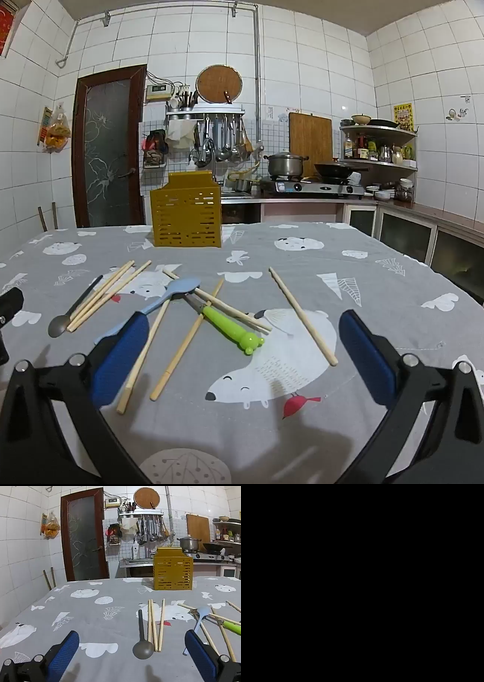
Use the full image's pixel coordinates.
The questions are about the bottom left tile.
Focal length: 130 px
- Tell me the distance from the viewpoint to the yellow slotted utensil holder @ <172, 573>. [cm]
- 44.4 cm.
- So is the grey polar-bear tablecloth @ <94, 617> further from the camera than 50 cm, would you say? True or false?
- False.
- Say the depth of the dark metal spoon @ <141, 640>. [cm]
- 21.8 cm.
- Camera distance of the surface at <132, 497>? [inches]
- 59.3 in.
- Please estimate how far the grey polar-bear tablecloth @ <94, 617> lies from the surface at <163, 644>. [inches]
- 7.5 in.
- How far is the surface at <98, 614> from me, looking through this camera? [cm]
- 33.7 cm.
